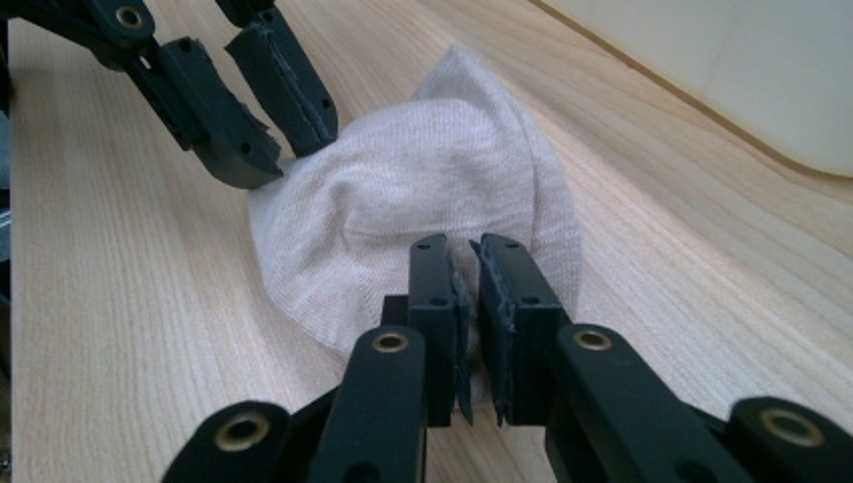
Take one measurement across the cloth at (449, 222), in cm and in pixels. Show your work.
Real span ~ 7.1 cm
Endpoints: (299, 325), (552, 153)
Apparent span = sqrt((552 - 299)**2 + (325 - 153)**2) = 306 px
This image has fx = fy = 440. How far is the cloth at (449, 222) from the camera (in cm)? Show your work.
Depth = focal length * real span / apparent span = 440 * 7.1 / 306 = 10.2 cm
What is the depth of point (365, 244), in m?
0.101
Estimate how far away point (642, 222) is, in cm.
13.0
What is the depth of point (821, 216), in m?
0.124
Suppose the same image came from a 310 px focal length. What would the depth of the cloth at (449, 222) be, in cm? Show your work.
Depth = focal length * real span / apparent span = 310 * 7.1 / 306 = 7.2 cm
